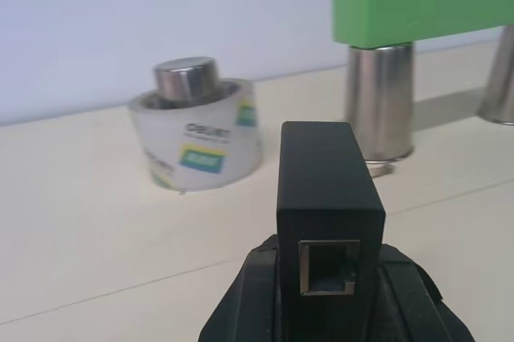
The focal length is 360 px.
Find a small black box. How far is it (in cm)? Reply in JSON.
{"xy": [326, 213], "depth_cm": 6.6}
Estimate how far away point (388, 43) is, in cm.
24.8
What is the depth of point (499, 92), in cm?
33.1
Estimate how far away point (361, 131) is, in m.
0.289
